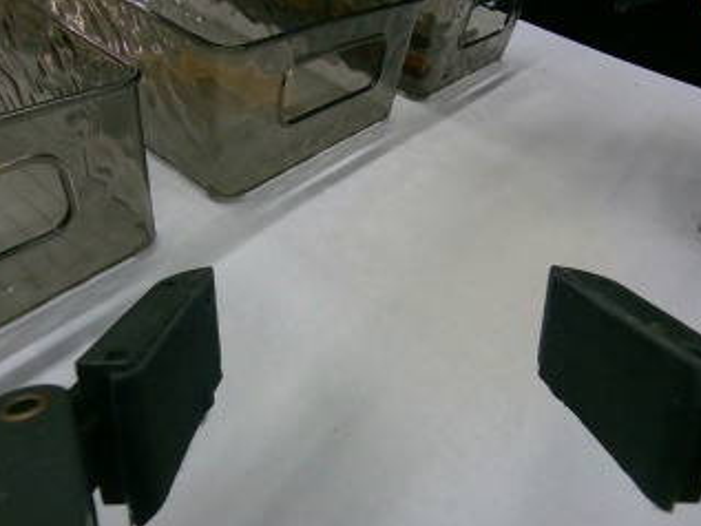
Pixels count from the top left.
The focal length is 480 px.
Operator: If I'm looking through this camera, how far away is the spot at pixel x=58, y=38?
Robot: Approx. 0.181 meters
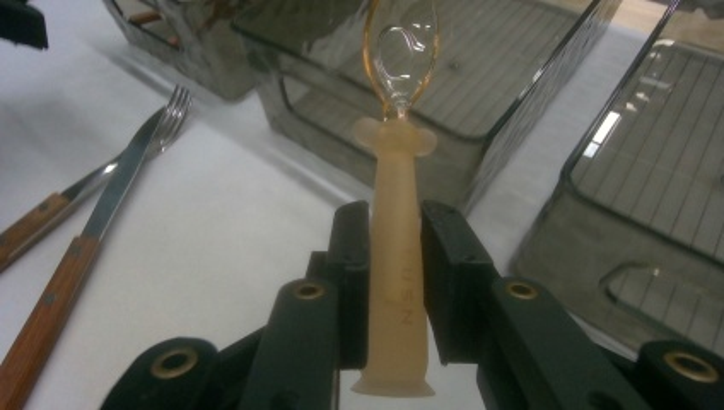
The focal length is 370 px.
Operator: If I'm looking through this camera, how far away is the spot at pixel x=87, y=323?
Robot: Approx. 0.189 meters
